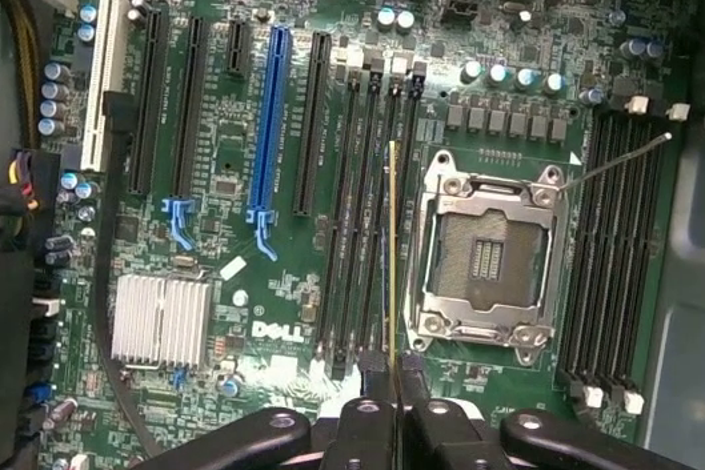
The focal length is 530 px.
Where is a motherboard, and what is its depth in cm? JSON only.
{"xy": [337, 108], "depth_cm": 26.3}
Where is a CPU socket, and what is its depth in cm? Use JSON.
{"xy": [485, 258], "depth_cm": 26.4}
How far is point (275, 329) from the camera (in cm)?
26.7
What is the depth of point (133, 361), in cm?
26.2
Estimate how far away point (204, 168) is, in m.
0.26
